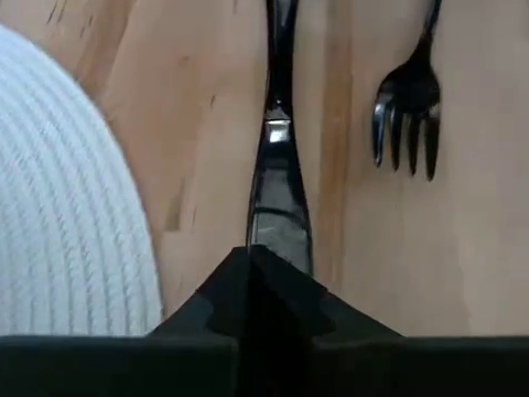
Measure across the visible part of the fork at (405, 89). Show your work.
Real size: about 1.9 cm
Endpoints: (378, 89), (440, 90)
Size in the image = sqrt((440 - 378)^2 + (90 - 89)^2) = 62 px
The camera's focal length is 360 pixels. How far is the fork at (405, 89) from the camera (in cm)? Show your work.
Depth = focal length * real size / size in the image = 360 * 1.9 / 62 = 11.0 cm
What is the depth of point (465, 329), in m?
0.086
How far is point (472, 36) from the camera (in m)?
0.121
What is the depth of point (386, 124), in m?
0.111
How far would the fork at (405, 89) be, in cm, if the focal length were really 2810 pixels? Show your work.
Depth = focal length * real size / size in the image = 2810 * 1.9 / 62 = 86.1 cm
